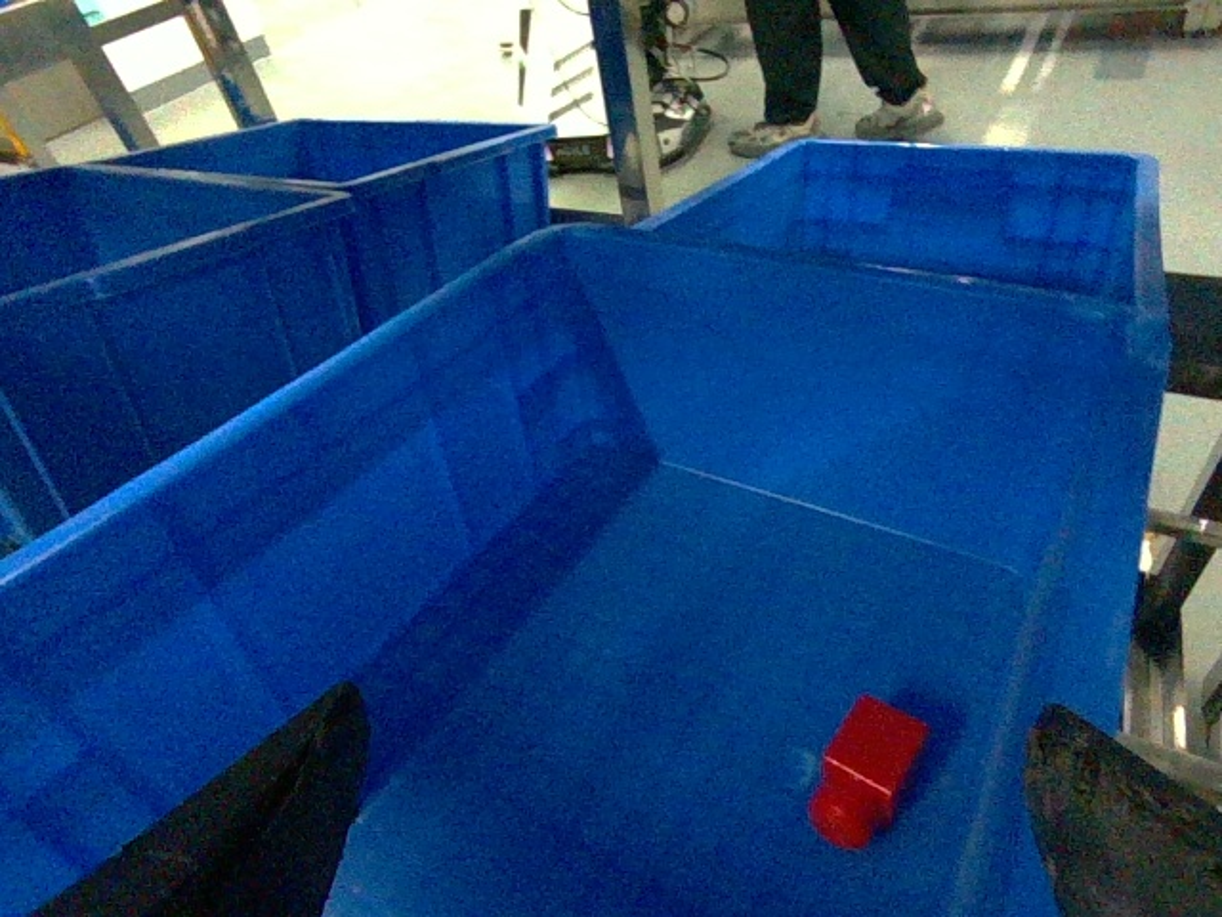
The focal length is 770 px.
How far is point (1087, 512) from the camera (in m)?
0.273
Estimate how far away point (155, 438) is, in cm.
55.1
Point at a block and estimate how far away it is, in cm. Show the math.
Location: (869, 767)
Edges: (833, 845), (893, 706)
Size in pixels = √((893 - 833)² + (845 - 706)²) = 151 px
Real size ≈ 6.1 cm
Distance = focal length × real size / size in pixels = 770 × 6.1 / 151 = 31.1 cm
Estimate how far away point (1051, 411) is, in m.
0.376
